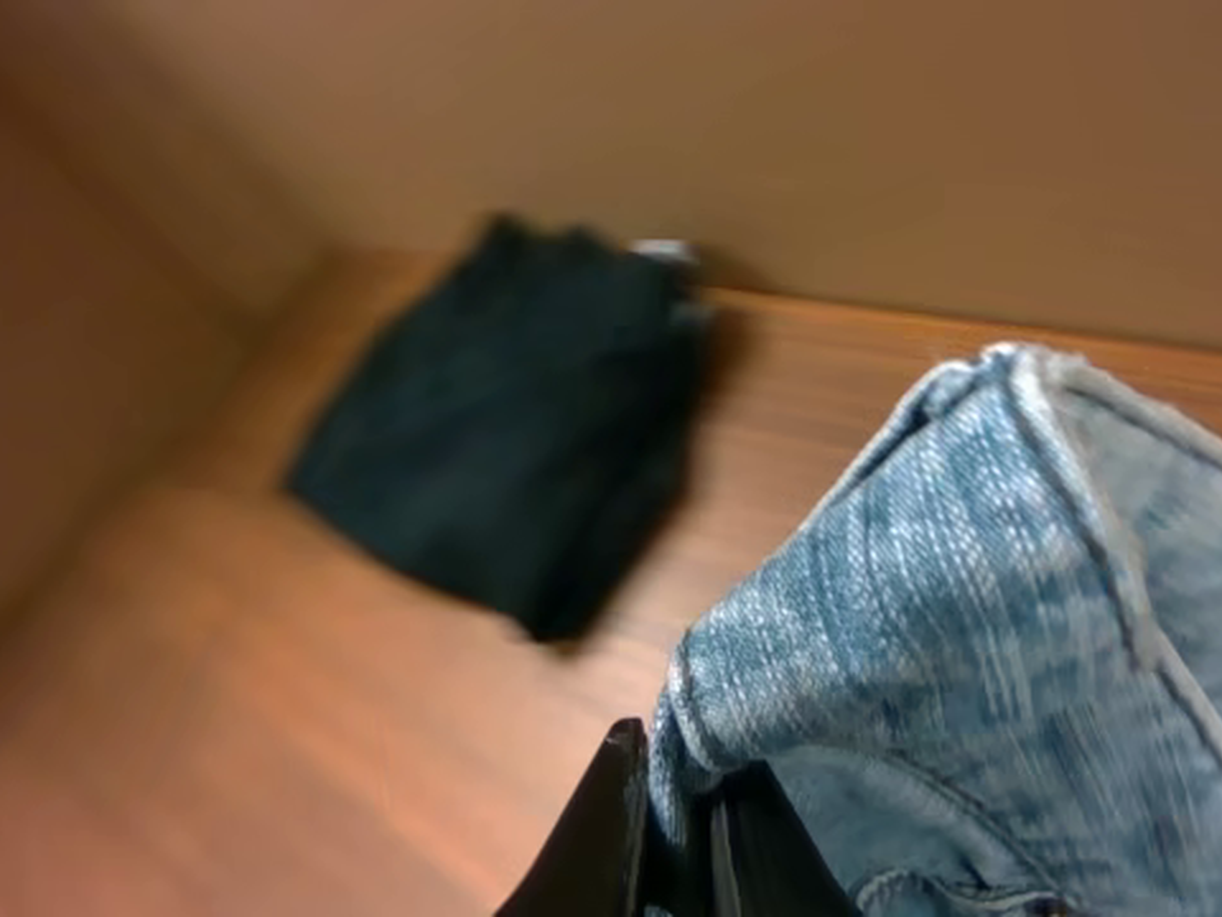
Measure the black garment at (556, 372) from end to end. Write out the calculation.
True size ≈ 22.9 cm
Endpoints: (418, 576), (635, 256)
Size in the image = sqrt((635 - 418)^2 + (576 - 256)^2) = 387 px
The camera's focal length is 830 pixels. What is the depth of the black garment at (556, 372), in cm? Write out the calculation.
Distance = focal length * true size / size in the image = 830 * 22.9 / 387 = 49.1 cm
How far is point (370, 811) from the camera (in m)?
0.438
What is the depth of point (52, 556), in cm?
69.5
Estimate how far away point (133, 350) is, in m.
0.717
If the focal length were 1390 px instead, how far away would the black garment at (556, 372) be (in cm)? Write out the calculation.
Distance = focal length * true size / size in the image = 1390 * 22.9 / 387 = 82.3 cm
